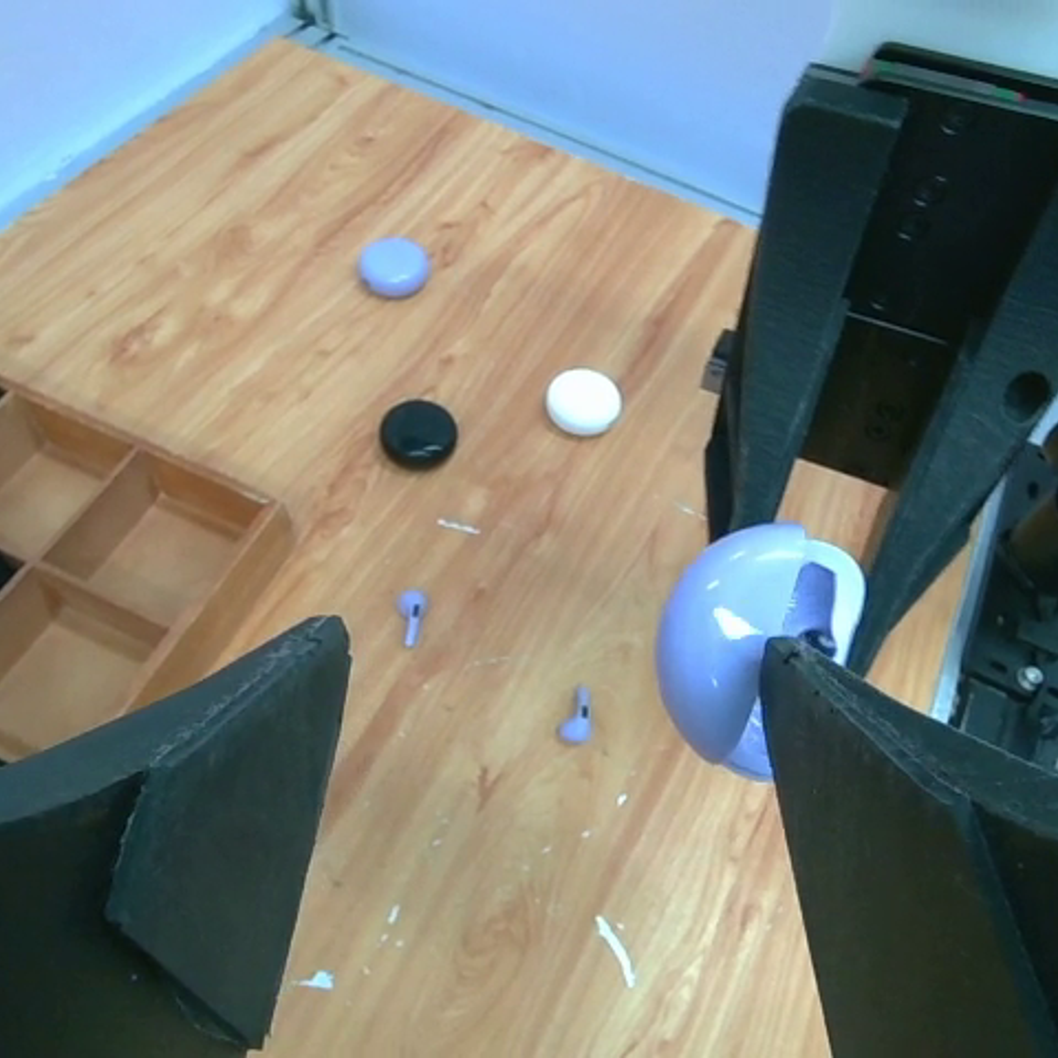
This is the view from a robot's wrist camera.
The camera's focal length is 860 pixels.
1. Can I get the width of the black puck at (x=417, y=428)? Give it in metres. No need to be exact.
0.05 m
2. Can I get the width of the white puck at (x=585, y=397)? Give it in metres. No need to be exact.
0.05 m
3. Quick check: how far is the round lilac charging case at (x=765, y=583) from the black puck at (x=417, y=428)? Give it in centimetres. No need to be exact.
40 cm
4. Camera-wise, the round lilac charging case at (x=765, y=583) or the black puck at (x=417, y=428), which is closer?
The round lilac charging case
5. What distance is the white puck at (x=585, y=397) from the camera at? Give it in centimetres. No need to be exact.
57 cm
